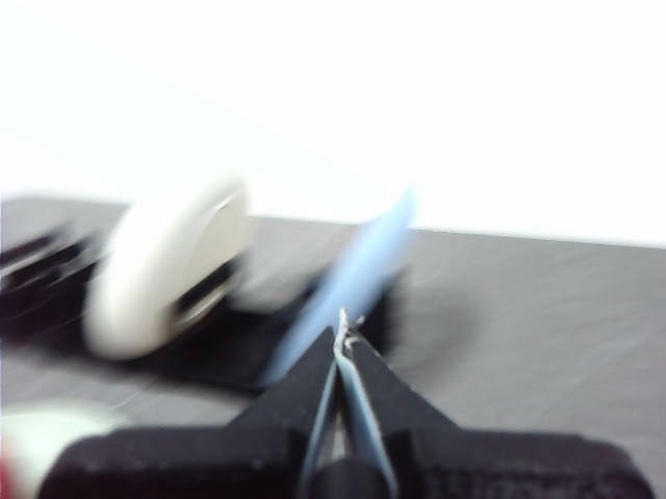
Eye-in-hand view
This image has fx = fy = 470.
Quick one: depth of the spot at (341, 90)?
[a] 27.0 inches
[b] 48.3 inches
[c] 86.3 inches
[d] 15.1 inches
a
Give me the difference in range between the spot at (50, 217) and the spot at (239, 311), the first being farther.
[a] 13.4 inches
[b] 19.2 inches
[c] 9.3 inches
a
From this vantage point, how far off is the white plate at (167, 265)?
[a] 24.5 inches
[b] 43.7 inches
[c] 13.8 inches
c
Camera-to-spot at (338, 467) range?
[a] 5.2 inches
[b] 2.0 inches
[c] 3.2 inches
c
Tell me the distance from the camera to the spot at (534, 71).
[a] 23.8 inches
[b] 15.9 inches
a
